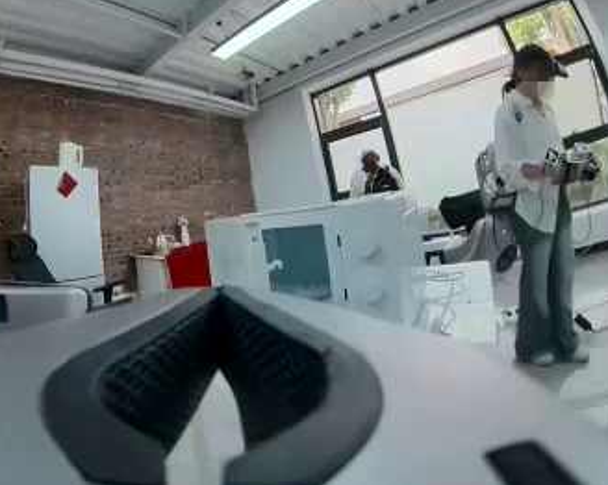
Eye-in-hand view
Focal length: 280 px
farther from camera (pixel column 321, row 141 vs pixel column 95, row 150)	Pixel column 321, row 141
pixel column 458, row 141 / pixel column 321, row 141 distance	1.67 meters
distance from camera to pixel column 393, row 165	3.33 meters
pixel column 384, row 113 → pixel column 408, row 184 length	0.88 meters
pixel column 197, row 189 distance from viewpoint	3.22 meters
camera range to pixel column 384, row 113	3.21 meters
